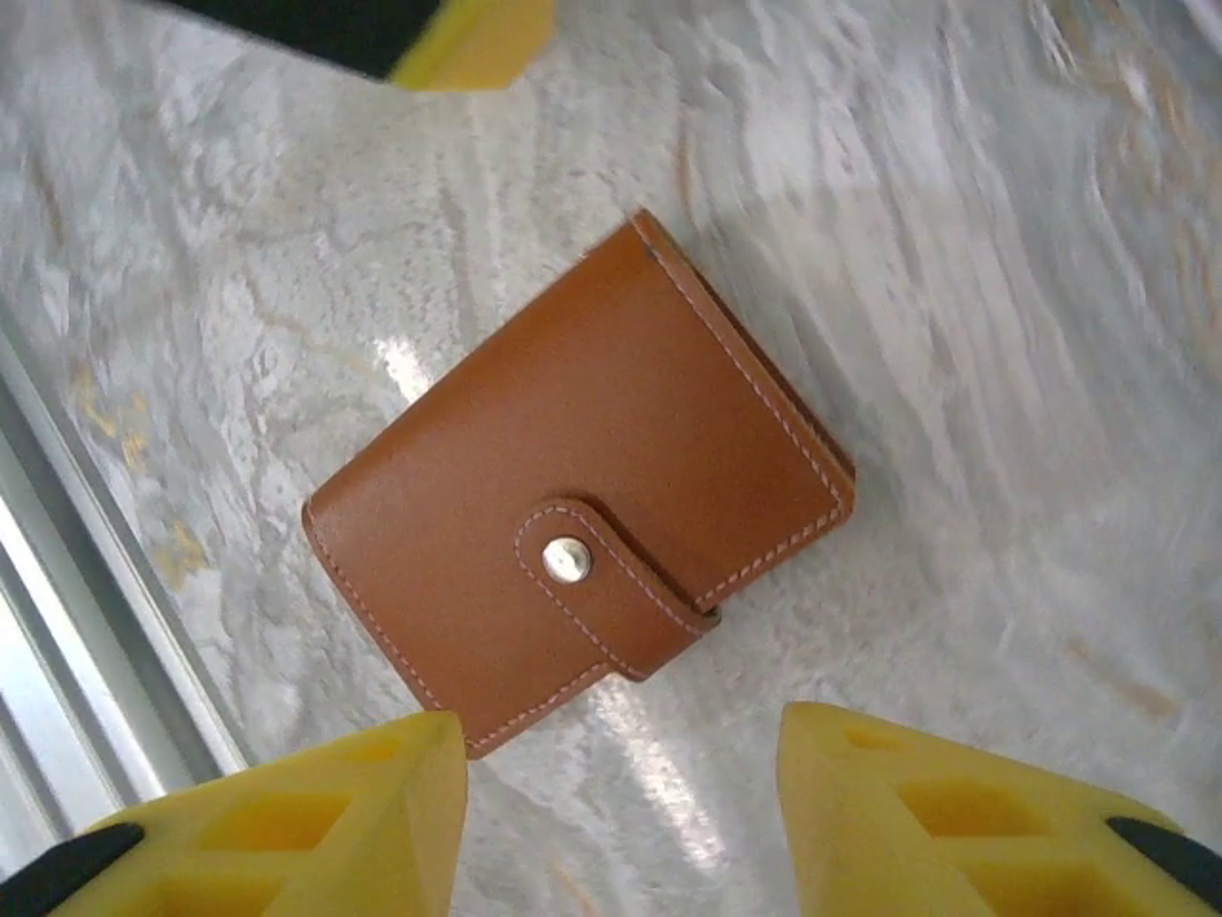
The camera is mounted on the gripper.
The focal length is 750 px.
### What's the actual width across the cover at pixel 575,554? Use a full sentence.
Edge to edge, the cover at pixel 575,554 spans 0.104m.

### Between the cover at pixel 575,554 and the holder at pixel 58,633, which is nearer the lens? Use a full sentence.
In this photo, of the holder at pixel 58,633 and the cover at pixel 575,554, the one closer to the camera is the cover.

